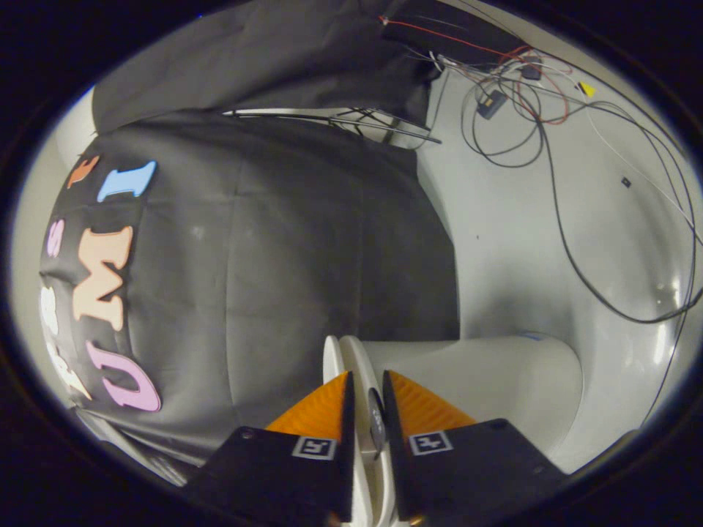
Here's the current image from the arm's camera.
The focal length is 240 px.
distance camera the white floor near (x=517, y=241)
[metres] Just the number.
0.315
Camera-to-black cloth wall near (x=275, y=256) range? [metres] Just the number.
0.533
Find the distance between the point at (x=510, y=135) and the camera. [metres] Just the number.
0.286
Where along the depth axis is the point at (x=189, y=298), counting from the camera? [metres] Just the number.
0.508
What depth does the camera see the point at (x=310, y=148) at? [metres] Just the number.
0.583
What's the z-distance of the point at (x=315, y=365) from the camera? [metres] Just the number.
0.519
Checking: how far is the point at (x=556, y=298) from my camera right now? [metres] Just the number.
0.227
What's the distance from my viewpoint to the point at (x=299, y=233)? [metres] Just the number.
0.543
